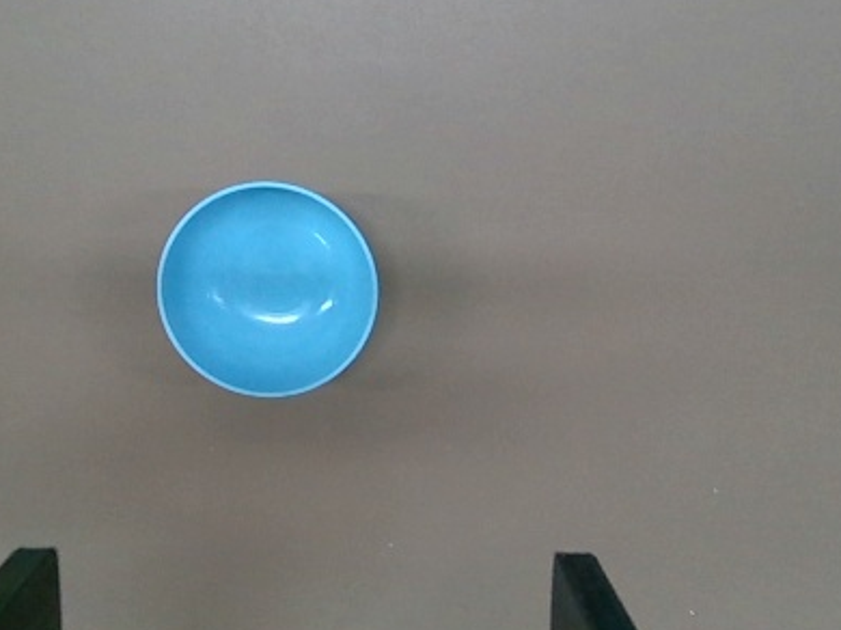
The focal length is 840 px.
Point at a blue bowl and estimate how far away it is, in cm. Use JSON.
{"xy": [268, 288], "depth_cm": 55.0}
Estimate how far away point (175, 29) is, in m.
0.524
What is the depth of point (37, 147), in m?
0.539
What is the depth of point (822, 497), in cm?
59.7
